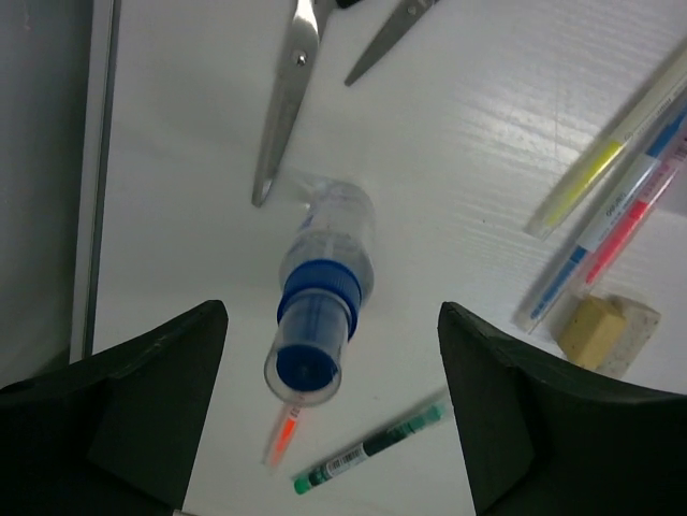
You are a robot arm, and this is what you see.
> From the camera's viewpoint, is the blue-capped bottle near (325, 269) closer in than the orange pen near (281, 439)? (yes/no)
yes
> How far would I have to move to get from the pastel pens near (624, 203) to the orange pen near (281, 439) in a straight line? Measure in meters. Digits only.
0.234
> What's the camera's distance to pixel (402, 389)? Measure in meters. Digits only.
0.248
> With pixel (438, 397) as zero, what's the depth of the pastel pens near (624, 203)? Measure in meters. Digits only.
-0.052
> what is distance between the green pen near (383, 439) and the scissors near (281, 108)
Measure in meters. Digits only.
0.197
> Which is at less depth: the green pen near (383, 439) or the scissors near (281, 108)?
scissors
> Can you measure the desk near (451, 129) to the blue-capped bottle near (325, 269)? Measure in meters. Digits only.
0.113
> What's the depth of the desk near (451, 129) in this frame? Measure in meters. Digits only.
0.193
